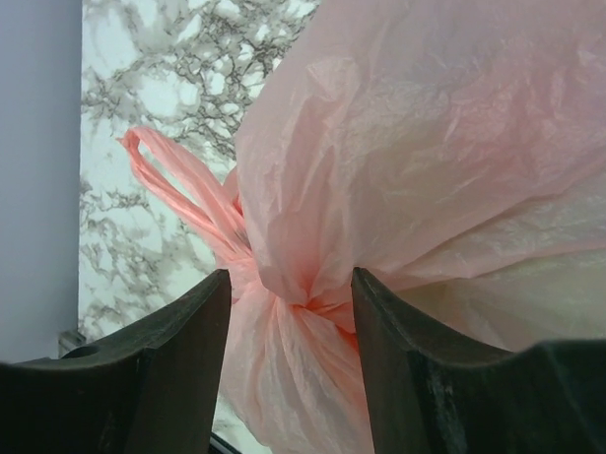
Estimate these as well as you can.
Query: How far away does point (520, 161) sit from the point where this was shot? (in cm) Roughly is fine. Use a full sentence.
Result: From the viewpoint of this photo, point (520, 161) is 19 cm away.
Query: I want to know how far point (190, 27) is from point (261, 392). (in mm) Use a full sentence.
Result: Going straight from point (190, 27) to point (261, 392) covers 368 mm.
